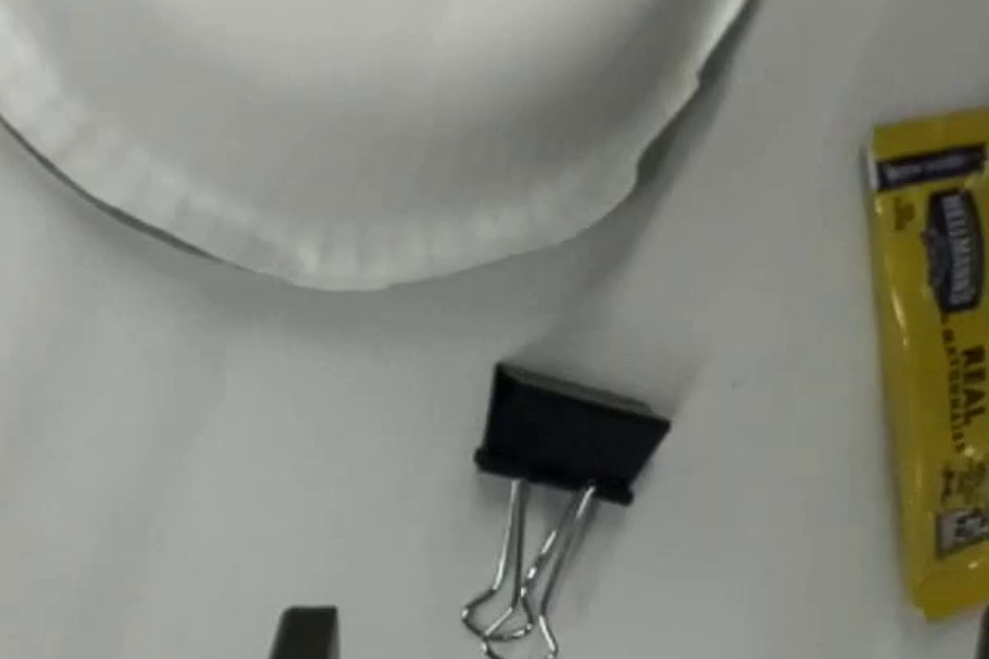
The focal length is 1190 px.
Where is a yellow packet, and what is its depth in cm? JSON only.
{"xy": [941, 161], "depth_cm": 23.4}
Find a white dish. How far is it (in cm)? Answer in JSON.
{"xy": [358, 88], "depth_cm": 16.5}
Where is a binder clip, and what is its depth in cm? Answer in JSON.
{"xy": [573, 436], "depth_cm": 22.7}
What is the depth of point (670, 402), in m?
0.24
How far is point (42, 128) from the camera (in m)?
0.19
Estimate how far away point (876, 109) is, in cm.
23.3
